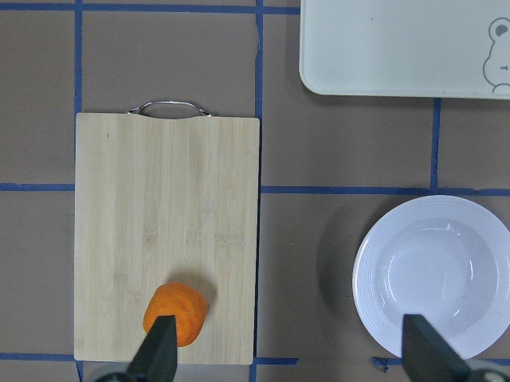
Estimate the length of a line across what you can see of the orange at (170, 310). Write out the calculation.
Real size ≈ 7.1 cm
Endpoints: (150, 301), (202, 324)
Size in pixels = √((202 − 150)² + (324 − 301)²) = 57 px
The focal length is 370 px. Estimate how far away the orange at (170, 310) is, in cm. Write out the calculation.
Distance from the camera = focal length × real size ÷ size in pixels = 370 × 7.1 ÷ 57 = 46.1 cm
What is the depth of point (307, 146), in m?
0.500
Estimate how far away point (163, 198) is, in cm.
48.7
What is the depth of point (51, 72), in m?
0.492
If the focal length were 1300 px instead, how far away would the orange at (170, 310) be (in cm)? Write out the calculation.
Distance from the camera = focal length × real size ÷ size in pixels = 1300 × 7.1 ÷ 57 = 161.9 cm
